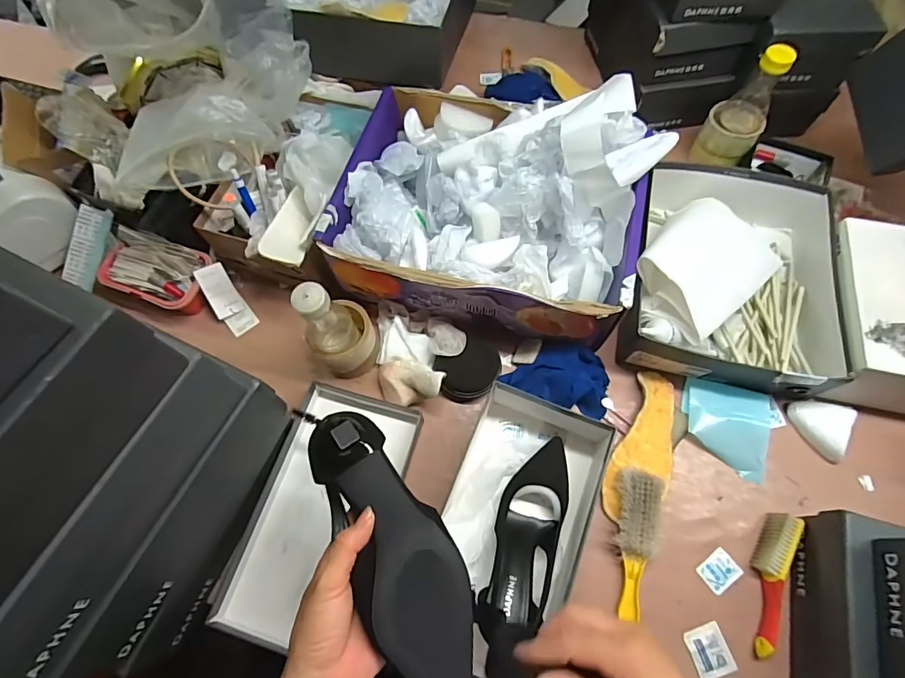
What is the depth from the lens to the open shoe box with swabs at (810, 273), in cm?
63.8
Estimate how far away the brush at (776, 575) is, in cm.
52.0
